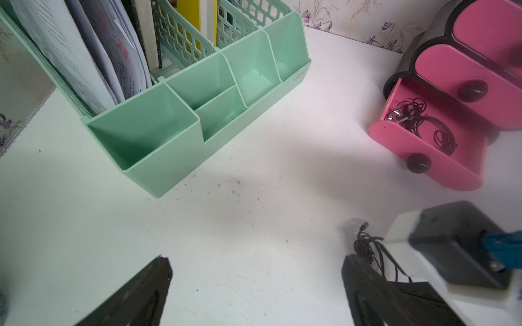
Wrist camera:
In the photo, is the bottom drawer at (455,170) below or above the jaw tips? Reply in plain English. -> In the photo, the bottom drawer at (455,170) is above the jaw tips.
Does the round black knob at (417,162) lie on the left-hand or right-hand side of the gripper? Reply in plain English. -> Right, as far as I can tell.
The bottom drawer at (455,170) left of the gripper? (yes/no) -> No
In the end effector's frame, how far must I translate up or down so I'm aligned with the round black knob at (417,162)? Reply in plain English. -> It's 1.8 inches down in the gripper's frame.
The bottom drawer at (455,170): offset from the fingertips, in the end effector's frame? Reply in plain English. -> Go 12.0 inches right, 2.0 inches down and 7.2 inches forward.
